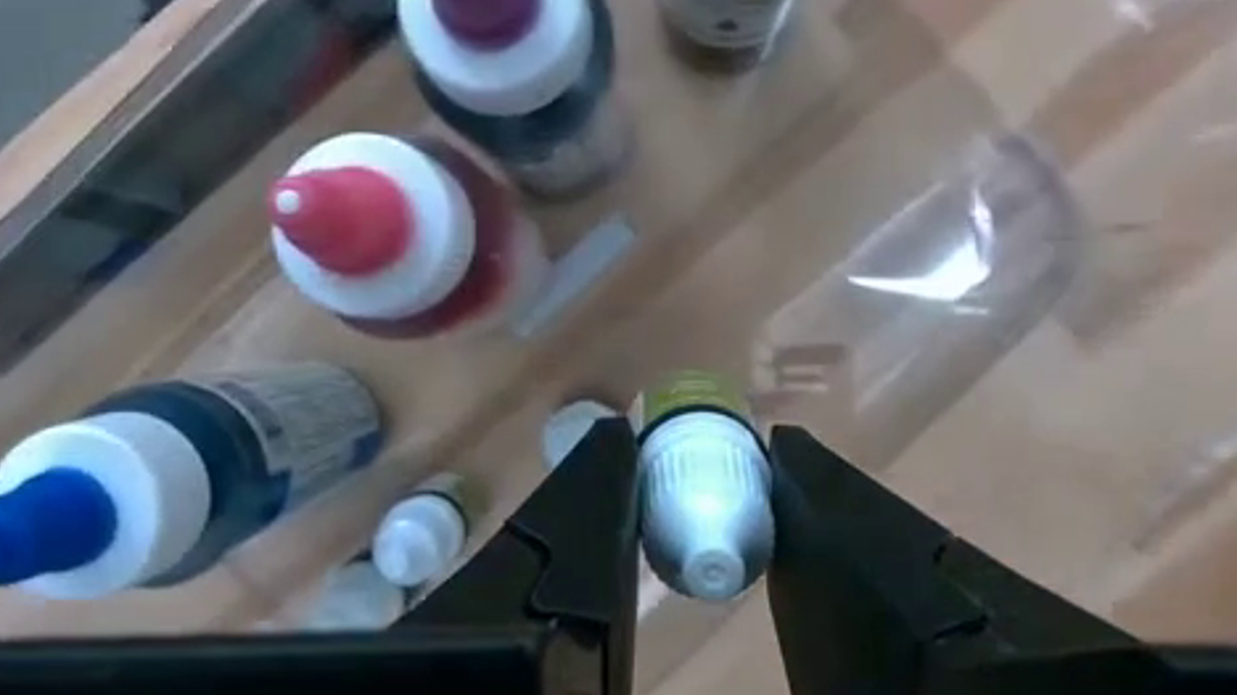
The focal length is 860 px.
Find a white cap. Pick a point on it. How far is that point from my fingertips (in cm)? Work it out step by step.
Where the fingertips would meet: at (723, 471), depth ≈ 11.0 cm
White cap: at (392, 292), depth ≈ 12.4 cm
Ahead = object depth - fingertip depth = 12.4 - 11.0 = 1.4 cm
Right of the fingertips ≈ -4.7 cm
Down from the fingertips ≈ -2.3 cm
Straight-line distance = √(ahead² + right² + down²) = √(1.4² + (-4.7)² + (-2.3)²) = 5.4 cm
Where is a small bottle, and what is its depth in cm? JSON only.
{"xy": [128, 495], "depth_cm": 12.5}
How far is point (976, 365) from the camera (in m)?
0.222
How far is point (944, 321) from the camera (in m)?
0.222
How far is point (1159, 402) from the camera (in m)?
0.222
